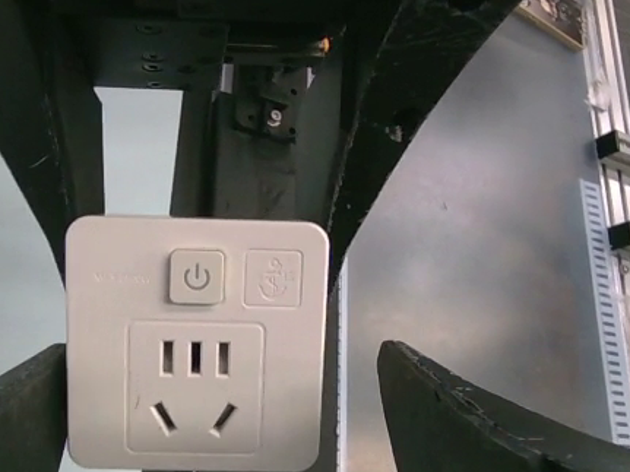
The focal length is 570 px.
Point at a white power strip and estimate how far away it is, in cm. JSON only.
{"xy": [196, 314], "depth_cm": 12.3}
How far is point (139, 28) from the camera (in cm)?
13.2
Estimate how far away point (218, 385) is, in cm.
12.5
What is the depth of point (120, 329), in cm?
12.4
